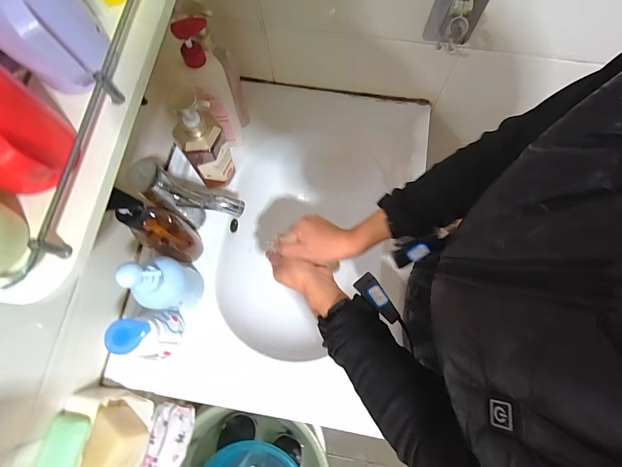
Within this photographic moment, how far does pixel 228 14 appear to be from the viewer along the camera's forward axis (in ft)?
1.79

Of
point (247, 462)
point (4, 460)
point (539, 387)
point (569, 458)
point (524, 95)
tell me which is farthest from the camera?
point (247, 462)

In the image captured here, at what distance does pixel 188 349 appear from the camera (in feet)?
1.85

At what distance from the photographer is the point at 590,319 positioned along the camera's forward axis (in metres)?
0.17

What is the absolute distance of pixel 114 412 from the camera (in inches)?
18.78

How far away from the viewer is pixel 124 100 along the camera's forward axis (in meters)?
0.31

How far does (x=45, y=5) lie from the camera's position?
9.63 inches

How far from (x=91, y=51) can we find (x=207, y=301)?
0.43m

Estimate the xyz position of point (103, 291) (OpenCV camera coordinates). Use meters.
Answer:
(-0.328, 0.092, 0.521)

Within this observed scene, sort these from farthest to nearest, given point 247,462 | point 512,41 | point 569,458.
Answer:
1. point 247,462
2. point 512,41
3. point 569,458

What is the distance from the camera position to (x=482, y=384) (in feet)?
0.71

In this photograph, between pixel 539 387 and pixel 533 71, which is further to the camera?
pixel 533 71

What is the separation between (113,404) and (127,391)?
0.03 meters

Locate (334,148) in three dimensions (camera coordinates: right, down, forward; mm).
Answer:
(50, -177, 688)

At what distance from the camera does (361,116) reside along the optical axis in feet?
2.19

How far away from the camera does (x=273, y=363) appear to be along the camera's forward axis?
0.55 meters

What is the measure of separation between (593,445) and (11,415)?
0.54m

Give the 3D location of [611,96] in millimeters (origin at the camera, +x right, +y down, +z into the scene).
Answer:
(183, -83, 200)

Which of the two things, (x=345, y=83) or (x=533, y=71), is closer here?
(x=533, y=71)

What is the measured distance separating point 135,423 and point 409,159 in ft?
2.06

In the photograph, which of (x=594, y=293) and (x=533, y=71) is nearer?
(x=594, y=293)

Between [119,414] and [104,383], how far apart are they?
0.230 ft

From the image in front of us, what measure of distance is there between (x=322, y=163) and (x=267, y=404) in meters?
0.47
